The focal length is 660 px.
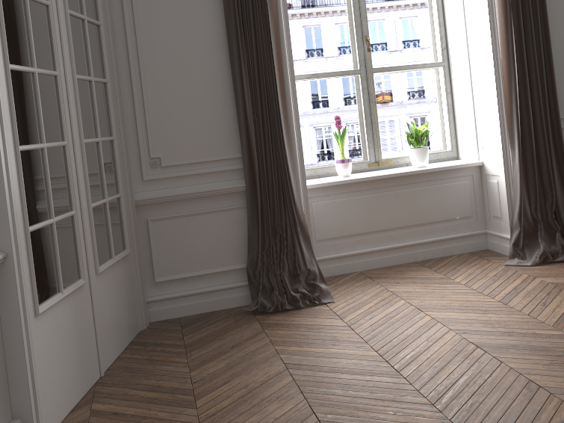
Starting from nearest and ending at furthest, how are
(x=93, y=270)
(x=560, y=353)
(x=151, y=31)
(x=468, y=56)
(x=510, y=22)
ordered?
(x=560, y=353), (x=93, y=270), (x=151, y=31), (x=510, y=22), (x=468, y=56)

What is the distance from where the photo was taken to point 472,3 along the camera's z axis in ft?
15.6

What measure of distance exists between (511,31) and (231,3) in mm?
1966

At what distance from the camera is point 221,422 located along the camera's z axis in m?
2.76

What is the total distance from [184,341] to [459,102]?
2.87 m

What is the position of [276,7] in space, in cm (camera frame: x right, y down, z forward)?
(-4, -131, 413)

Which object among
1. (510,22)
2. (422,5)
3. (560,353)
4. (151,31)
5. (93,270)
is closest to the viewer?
(560,353)

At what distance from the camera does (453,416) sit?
2545 mm

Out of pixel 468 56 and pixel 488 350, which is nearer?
pixel 488 350

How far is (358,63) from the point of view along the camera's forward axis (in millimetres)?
5213

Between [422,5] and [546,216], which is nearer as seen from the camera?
[546,216]

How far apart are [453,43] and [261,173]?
2053mm

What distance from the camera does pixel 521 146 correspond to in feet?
15.1

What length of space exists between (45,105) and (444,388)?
2131 mm

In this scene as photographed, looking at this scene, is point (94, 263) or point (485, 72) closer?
point (94, 263)

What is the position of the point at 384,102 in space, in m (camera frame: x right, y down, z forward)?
(1.28, -1.36, 8.08)

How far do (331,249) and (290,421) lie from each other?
2.28 metres

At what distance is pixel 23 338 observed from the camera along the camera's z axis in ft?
8.64

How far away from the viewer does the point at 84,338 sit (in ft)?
10.8

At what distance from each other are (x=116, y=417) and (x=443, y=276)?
241 centimetres

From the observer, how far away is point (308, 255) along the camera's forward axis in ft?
14.3

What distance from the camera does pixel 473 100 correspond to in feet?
16.4

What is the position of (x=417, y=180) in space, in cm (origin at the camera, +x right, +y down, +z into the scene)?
(103, -23, 496)
